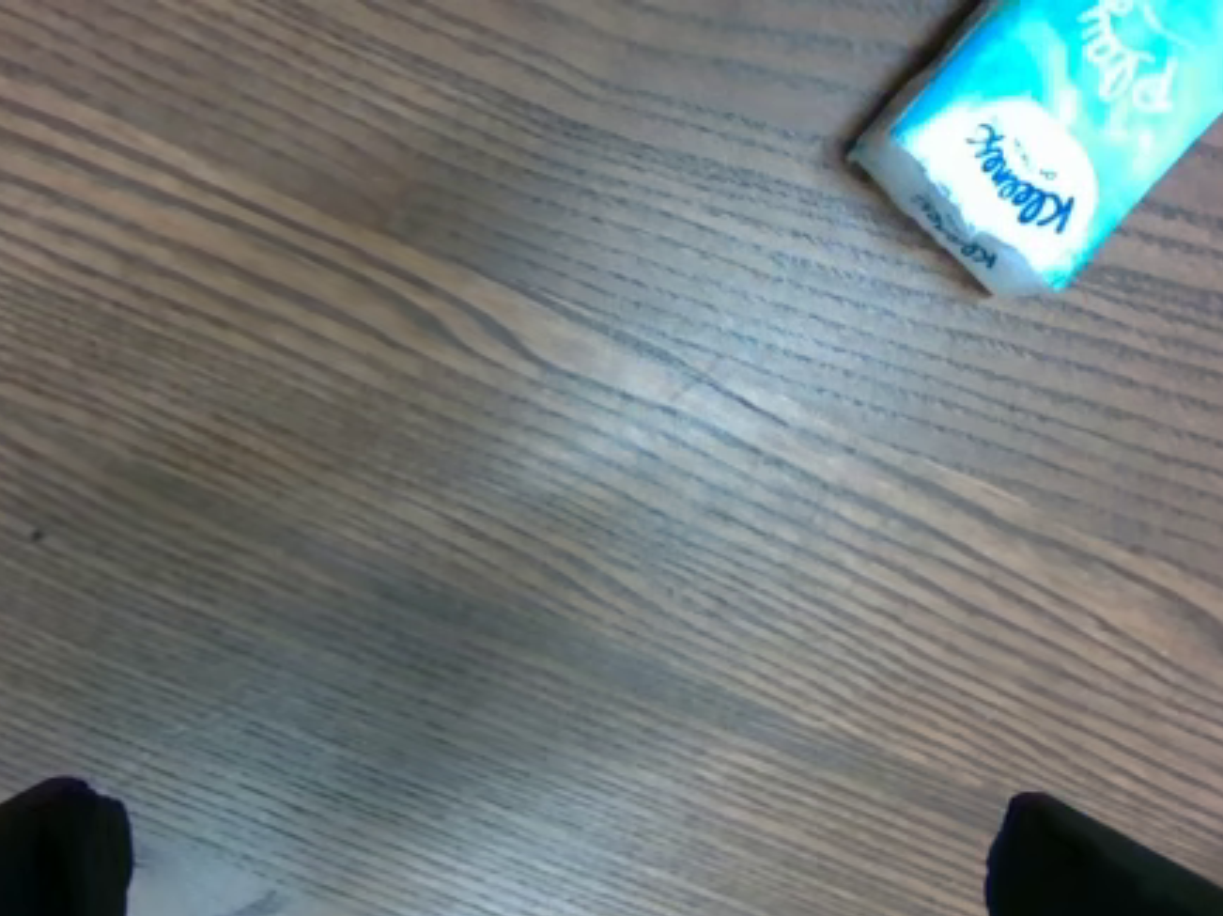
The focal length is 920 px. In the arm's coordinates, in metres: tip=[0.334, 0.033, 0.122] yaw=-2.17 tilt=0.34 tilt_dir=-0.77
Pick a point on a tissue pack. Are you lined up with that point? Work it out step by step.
Tissue pack: at (1049, 116)
Where the gripper would land: (512, 584)
Gap right in the picture: about 0.110 m
Gap up in the picture: about 0.104 m
Picture right, in the arm's axes = (cos(yaw), sin(yaw)) = (cos(-2.17), sin(-2.17)) = (-0.564, -0.826)
Picture up, in the arm's axes = (-sin(yaw), cos(yaw)) = (0.826, -0.564)
Move = gap right * picture right + gap up * picture up = 0.110 * (-0.564, -0.826) + 0.104 * (0.826, -0.564) = (0.024, -0.150) m
Target = tip + move = (0.334, 0.033) + (0.024, -0.150) = (0.358, -0.117) m
Distance to move = sqrt(0.024^2 + (-0.150)^2) = 0.152 m
Lined up (within 0.02 m)? 0.152 >= 0.02, so no
